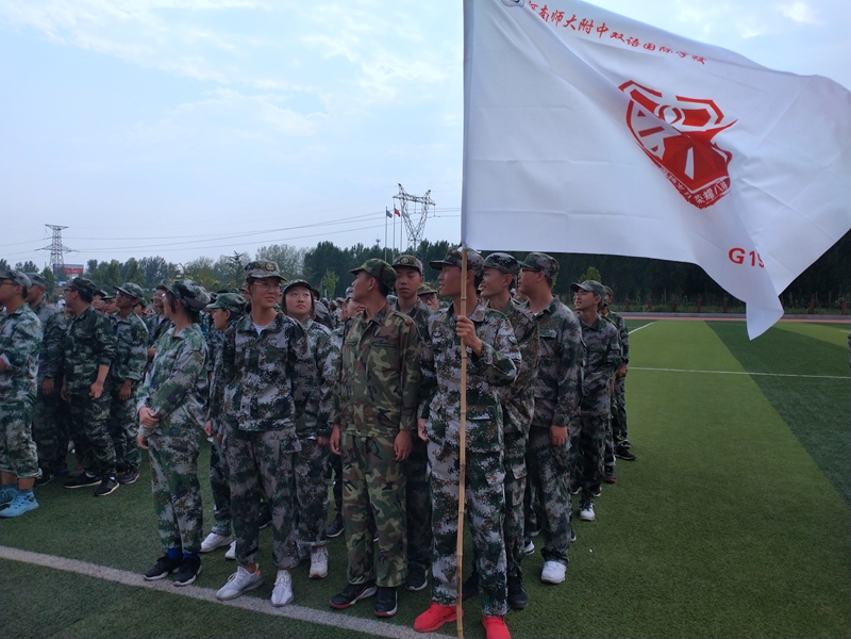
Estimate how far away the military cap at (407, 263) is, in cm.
392.0
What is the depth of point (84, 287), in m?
5.86
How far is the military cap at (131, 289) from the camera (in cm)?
632.5
